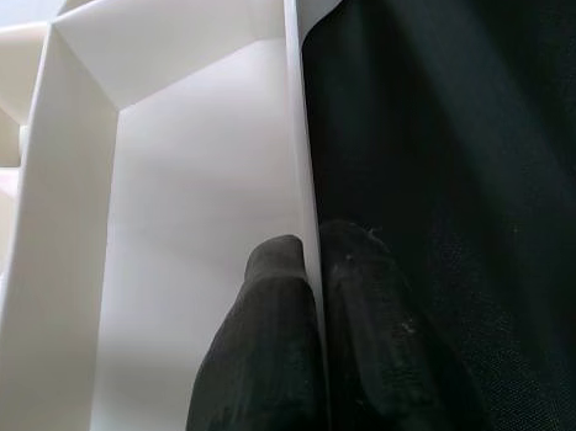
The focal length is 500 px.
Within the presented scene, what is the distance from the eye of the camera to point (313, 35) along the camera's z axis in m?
0.132

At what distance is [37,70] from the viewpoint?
135mm

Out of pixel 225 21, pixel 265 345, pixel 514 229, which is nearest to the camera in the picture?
pixel 265 345

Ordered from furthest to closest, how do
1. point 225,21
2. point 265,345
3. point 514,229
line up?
point 225,21
point 514,229
point 265,345

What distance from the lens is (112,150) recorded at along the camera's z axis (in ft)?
0.474

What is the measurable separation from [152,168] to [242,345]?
0.090m

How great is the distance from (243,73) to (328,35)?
2.7cm

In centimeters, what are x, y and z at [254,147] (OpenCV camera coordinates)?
(-0.9, -1.8, 13.3)

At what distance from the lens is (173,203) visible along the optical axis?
134 mm

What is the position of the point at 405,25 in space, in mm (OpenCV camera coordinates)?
(30, -49, 130)

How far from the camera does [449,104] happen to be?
0.389ft

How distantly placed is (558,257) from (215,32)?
10.4cm

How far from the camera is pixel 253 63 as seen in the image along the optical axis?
0.478ft

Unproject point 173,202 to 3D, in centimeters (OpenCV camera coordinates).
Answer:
(-3.1, -0.4, 13.4)

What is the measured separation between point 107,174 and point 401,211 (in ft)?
0.268

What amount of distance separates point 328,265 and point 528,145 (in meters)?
0.062

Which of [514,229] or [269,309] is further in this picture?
[514,229]

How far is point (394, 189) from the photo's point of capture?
0.369ft

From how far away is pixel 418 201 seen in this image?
4.34 inches

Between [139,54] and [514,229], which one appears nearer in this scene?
[514,229]

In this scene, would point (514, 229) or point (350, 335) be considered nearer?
point (350, 335)

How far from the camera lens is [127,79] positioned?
5.73 inches

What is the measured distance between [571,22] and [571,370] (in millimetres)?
78
